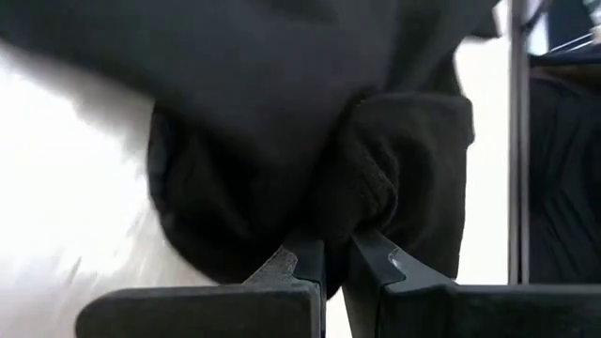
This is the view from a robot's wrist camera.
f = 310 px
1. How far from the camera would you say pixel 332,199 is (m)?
Around 0.094 m.
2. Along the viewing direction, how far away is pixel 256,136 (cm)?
Around 10.5 cm.
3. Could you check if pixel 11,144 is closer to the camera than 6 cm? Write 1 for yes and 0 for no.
0
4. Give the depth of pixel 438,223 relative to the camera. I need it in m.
Around 0.119 m.
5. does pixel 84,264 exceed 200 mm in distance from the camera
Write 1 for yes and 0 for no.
0
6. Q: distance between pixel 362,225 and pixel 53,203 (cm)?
Around 10.5 cm.
